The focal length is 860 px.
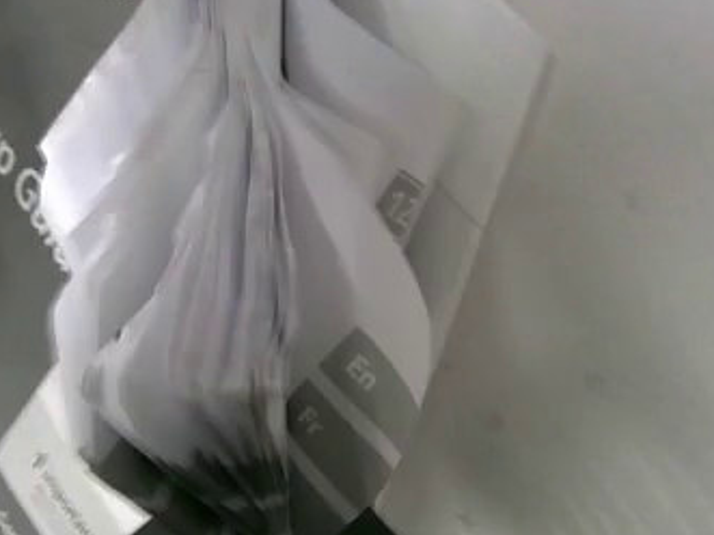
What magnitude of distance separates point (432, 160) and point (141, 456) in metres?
0.08

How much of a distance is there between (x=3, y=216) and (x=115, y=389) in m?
0.14

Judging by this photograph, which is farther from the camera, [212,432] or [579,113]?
[579,113]

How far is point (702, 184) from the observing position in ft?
0.44

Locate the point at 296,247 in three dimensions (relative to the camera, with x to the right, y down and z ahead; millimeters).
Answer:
(-7, -2, 101)

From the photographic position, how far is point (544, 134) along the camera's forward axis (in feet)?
0.48

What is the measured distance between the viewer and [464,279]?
0.15 m

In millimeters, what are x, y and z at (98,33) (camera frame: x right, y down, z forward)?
(-59, -53, 196)

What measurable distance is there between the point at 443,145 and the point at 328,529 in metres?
0.08

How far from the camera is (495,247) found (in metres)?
0.15

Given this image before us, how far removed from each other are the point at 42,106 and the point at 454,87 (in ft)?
0.35

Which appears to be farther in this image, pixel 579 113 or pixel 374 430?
pixel 579 113

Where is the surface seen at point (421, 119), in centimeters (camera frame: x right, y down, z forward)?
(1.0, -2.4, 14.5)

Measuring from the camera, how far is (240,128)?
4.09 inches

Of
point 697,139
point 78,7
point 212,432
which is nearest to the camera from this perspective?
point 212,432

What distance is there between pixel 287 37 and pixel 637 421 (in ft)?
0.27

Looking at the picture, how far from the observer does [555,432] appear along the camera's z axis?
14.8 cm

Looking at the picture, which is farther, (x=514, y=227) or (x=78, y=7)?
(x=78, y=7)

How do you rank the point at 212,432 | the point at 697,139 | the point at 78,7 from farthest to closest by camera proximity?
the point at 78,7 > the point at 697,139 > the point at 212,432

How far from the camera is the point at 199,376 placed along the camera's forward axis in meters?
0.09

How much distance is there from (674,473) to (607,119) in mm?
58

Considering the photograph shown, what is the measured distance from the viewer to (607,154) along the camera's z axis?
14.2 centimetres

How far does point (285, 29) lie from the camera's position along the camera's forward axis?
0.13 metres
